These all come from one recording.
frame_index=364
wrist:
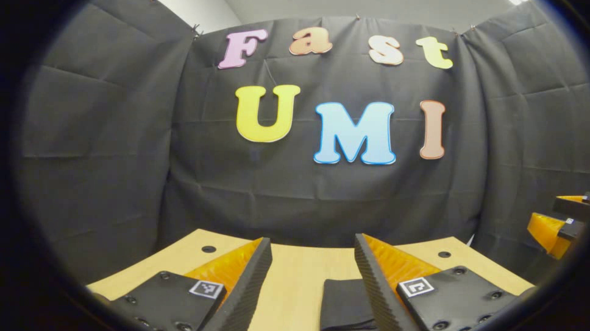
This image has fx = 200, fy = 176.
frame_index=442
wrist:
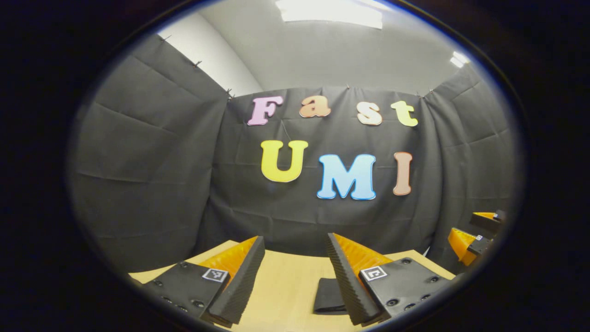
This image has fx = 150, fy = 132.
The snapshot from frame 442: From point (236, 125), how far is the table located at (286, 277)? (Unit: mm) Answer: 1498 millimetres
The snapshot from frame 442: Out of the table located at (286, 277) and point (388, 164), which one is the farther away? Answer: point (388, 164)
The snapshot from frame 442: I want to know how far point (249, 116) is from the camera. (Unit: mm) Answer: 1372 millimetres
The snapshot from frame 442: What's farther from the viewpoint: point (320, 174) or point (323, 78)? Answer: point (323, 78)
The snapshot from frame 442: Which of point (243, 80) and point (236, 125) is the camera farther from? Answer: point (243, 80)
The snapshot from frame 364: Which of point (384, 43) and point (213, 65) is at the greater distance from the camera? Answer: point (213, 65)
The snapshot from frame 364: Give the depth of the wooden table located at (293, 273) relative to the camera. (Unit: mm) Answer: 596 millimetres
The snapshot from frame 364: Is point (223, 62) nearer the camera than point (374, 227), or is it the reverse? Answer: point (374, 227)
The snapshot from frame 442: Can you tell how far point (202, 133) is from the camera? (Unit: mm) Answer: 1202 millimetres
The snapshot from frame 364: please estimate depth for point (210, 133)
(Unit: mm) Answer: 1103 millimetres
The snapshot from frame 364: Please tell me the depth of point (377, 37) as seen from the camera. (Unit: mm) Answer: 947 millimetres
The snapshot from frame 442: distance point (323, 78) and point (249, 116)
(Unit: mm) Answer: 1955 millimetres
